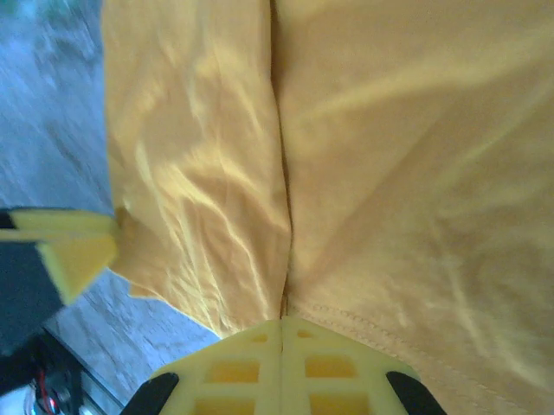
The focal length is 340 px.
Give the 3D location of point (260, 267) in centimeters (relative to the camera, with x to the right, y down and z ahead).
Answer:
(-0.8, 2.5, 14.1)

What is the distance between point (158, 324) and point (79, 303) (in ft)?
0.415

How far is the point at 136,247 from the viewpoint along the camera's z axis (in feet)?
0.693

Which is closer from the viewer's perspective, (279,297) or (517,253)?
(517,253)

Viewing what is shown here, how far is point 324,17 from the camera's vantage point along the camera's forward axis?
0.119 meters

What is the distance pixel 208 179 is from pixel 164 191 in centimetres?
3.9

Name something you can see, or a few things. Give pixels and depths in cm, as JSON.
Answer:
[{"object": "cloth", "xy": [389, 173], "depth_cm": 11.6}]

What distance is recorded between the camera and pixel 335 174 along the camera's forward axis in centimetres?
13.0

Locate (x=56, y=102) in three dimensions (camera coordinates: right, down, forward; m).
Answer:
(-0.177, -0.085, 0.268)

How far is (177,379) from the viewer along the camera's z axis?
0.062 meters

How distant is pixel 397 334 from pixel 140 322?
0.610ft

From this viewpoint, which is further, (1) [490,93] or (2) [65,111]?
(2) [65,111]

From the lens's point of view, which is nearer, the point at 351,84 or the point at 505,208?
the point at 505,208

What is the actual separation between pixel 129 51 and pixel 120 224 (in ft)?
0.351

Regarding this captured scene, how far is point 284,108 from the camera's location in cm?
13.5

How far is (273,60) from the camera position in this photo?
13.1 cm

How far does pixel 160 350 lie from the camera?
9.04 inches

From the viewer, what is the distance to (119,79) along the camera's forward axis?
0.204m
